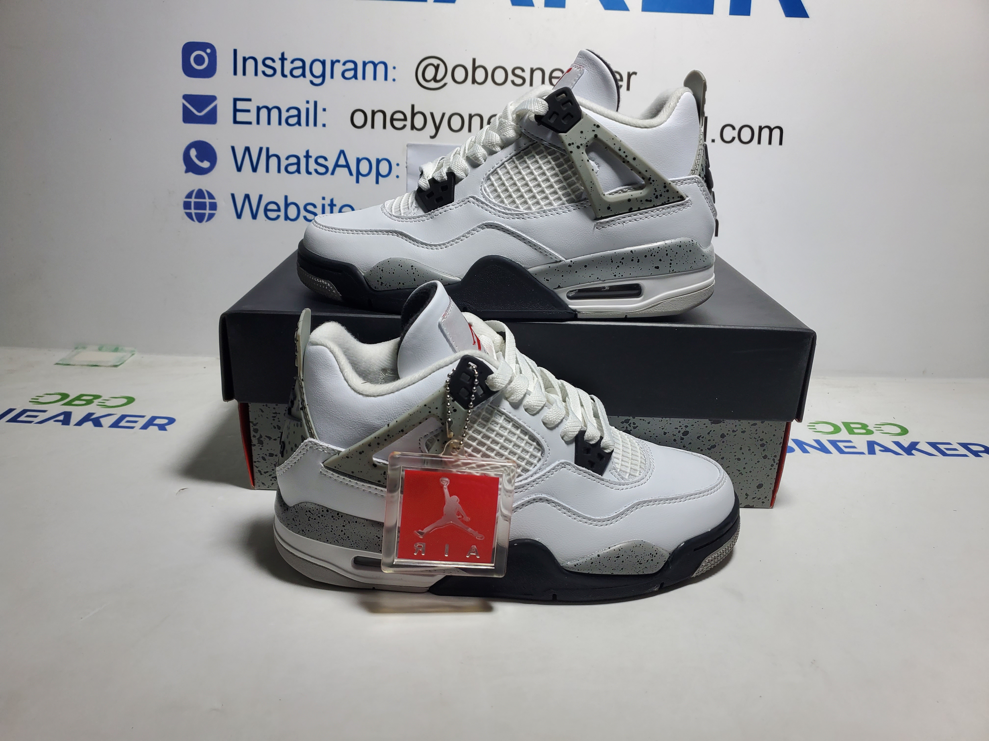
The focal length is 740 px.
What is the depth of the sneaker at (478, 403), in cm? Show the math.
Edges: (274, 510), (740, 510)
Physical size across the view ≈ 25.6 cm
Size in pixels = 740 − 274 = 466 px
Depth = focal length × physical size ÷ size in pixels = 740 × 25.6 ÷ 466 = 40.7 cm
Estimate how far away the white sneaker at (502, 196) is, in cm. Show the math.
Edges: (312, 221), (718, 221)
Physical size across the view ≈ 25.0 cm
Size in pixels = 718 − 312 = 406 px
Depth = focal length × physical size ÷ size in pixels = 740 × 25.0 ÷ 406 = 45.6 cm
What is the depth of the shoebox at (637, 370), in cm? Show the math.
Edges: (219, 362), (809, 385)
Physical size across the view ≈ 45.1 cm
Size in pixels = √((809 − 219)² + (385 − 362)²) = 590 px
Depth = focal length × physical size ÷ size in pixels = 740 × 45.1 ÷ 590 = 56.6 cm
